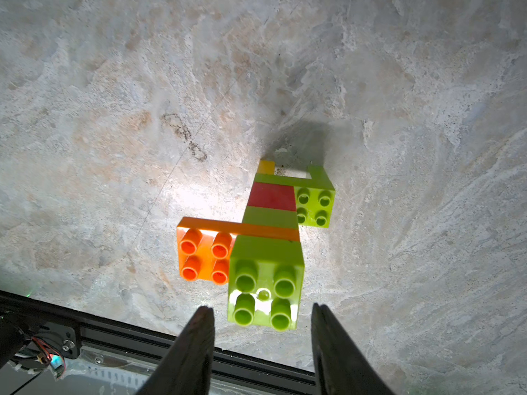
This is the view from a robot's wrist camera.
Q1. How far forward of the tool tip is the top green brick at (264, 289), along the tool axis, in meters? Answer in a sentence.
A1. For the fingertips to be even with the top green brick at (264, 289), the arm must advance 0.013 meters.

